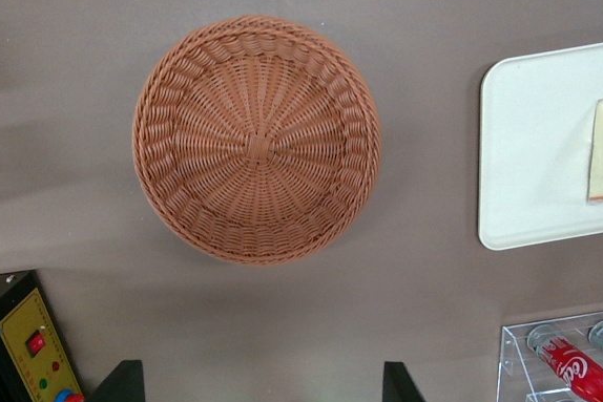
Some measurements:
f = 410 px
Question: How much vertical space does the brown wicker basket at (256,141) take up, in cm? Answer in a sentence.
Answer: Its top is 6 centimetres up.

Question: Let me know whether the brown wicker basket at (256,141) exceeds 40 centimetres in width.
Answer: no

